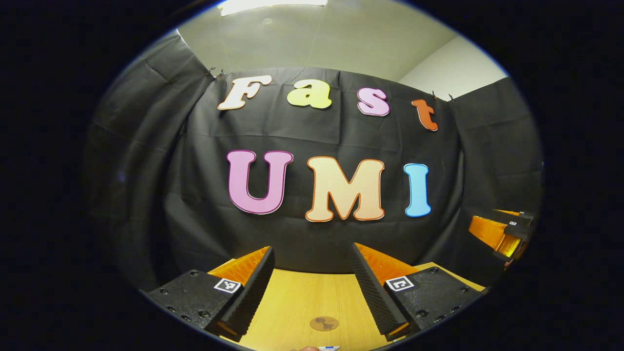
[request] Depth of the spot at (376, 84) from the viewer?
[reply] 734 mm.
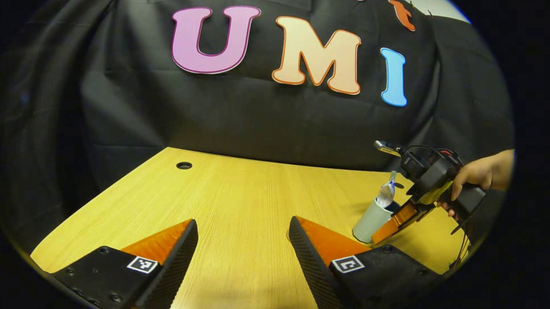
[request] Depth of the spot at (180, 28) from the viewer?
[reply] 405 mm.
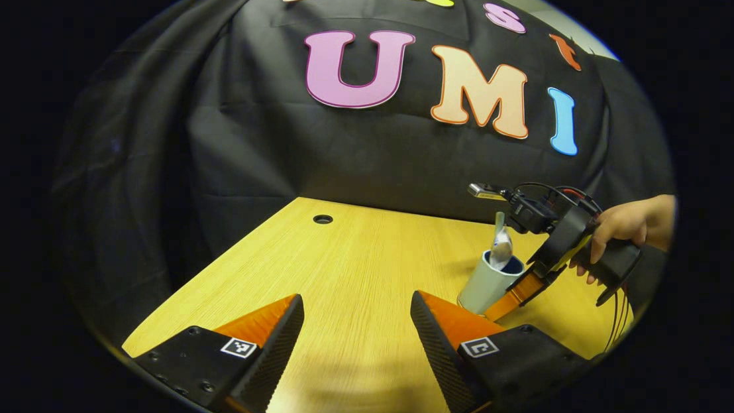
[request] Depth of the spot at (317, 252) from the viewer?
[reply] 406 mm.
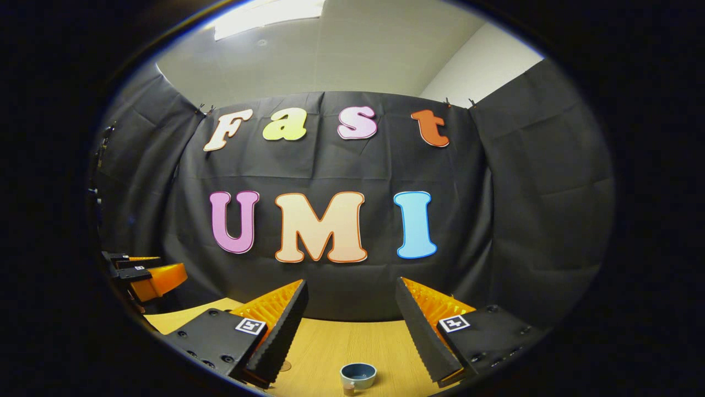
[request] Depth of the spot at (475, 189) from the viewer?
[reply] 717 mm.
